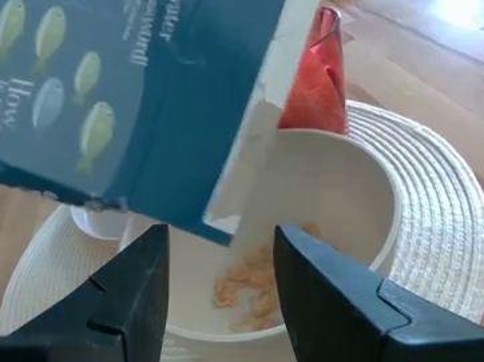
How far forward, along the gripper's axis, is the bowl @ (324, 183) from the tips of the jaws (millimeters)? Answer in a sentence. The bowl @ (324, 183) is 148mm ahead.
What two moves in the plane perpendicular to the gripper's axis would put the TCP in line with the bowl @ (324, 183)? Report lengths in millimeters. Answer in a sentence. Go 68mm right and 40mm down.
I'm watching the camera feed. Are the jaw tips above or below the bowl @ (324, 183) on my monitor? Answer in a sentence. The jaw tips appear below the bowl @ (324, 183) in the photo.
